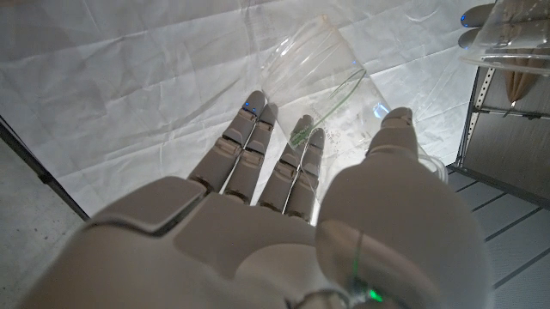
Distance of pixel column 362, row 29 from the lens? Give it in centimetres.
60.5 cm

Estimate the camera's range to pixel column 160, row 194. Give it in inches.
2.7 in

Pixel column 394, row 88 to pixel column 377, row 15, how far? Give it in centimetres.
24.0 cm

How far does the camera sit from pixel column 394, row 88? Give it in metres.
0.718 m

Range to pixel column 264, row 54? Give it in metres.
0.548 m

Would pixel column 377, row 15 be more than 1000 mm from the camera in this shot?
No

